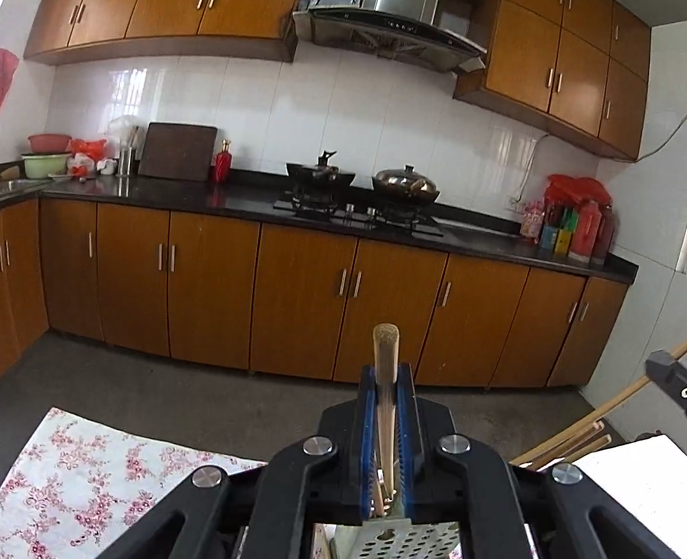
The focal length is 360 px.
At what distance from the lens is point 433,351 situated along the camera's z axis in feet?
5.213

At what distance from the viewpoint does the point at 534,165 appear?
1882 millimetres

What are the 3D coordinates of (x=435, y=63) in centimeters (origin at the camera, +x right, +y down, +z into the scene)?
(43.6, -110.3, 155.1)

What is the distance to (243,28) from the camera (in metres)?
1.235

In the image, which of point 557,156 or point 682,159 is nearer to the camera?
point 682,159

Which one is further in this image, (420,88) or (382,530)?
(420,88)

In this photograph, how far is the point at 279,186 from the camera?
1819mm

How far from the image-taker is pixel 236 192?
5.222ft

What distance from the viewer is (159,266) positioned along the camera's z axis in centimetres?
135.1

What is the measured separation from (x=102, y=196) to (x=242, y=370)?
1015 mm

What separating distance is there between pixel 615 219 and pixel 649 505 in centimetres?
186.8

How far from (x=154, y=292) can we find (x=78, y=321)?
1.733ft

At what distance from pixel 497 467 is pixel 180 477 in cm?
43.6

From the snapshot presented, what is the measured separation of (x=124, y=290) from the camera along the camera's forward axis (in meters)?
1.375

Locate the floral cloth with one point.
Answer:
(79, 489)

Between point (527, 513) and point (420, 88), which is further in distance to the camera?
point (420, 88)

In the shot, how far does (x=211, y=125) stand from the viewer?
5.601ft

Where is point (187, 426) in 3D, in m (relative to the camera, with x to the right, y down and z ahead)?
(-0.616, 0.554, 1.215)
